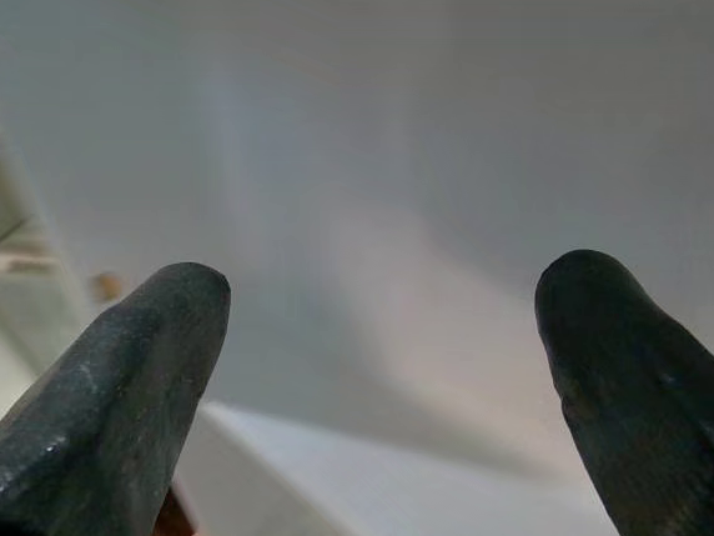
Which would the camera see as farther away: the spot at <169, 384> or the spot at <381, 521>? spot at <381, 521>
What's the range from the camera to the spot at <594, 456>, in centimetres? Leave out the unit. 8.0
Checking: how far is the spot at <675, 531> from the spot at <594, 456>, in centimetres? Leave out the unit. 1.7
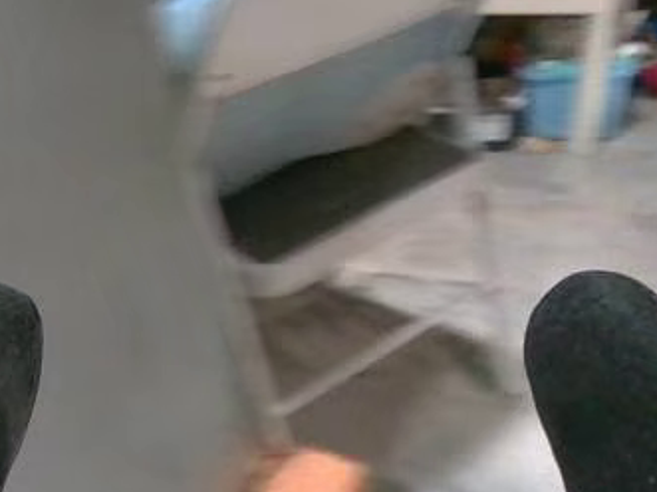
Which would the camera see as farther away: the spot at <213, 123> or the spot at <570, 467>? spot at <213, 123>
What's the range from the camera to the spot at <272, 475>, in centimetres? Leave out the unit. 84.3
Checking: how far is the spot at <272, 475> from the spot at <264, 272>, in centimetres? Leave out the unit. 21.5
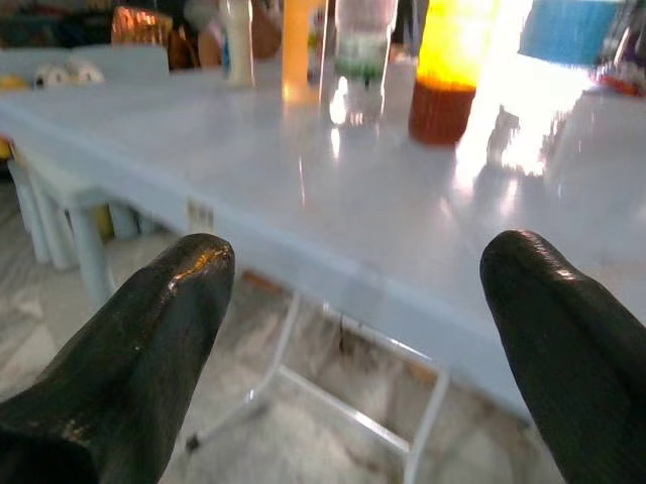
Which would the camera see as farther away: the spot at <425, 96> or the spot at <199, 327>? spot at <425, 96>
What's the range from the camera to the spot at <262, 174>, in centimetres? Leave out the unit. 31.1
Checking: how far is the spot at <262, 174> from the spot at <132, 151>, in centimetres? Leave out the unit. 11.4
